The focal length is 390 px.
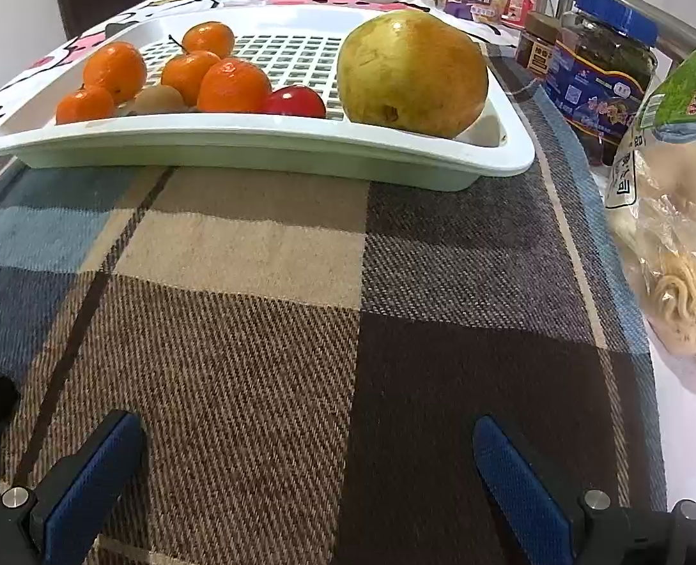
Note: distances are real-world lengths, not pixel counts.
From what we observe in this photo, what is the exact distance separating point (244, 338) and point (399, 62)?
0.12 metres

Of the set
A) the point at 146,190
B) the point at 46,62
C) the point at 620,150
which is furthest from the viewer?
the point at 46,62

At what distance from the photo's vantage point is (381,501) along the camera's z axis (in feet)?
0.31

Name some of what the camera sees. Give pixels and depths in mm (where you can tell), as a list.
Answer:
- white slotted tray (244,150)
- large yellow pear (413,73): 138 mm

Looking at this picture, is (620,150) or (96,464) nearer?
(96,464)

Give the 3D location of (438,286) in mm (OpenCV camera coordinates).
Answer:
(34, 1, 146)

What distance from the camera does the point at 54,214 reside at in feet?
0.51

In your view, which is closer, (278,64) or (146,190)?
(146,190)

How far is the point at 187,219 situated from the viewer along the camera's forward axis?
0.515 feet

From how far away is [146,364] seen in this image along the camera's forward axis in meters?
0.11

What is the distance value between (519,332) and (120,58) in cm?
26.2

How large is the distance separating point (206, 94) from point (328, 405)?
0.506 ft

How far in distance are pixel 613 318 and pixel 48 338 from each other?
0.23 meters

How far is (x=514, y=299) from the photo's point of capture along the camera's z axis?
0.476 ft

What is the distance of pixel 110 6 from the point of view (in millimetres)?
1474

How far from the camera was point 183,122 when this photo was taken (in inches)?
5.60

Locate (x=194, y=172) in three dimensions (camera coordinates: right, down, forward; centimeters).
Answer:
(-7.4, -5.6, 17.8)

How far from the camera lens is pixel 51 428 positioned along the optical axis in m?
0.09
